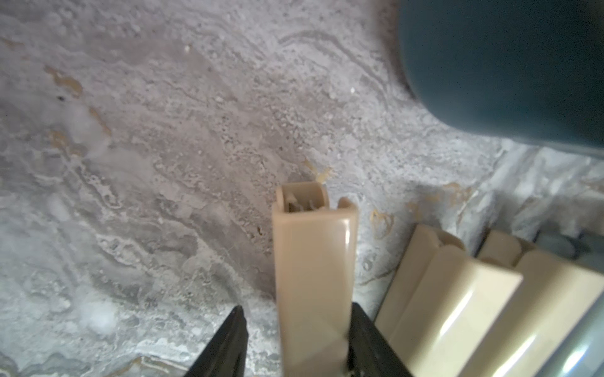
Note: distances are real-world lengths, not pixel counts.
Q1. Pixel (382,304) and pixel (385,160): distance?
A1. About 7.6 centimeters.

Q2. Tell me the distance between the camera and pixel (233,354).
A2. Maybe 7.4 centimeters.

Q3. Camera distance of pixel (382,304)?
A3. Somewhere near 11.9 centimeters.

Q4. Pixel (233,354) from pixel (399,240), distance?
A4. The distance is about 8.9 centimeters.

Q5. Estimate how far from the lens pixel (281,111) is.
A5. 8.6 centimeters or so.

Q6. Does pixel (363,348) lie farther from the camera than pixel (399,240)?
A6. No.

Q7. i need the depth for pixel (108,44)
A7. The camera is 7.2 centimeters from pixel (108,44).

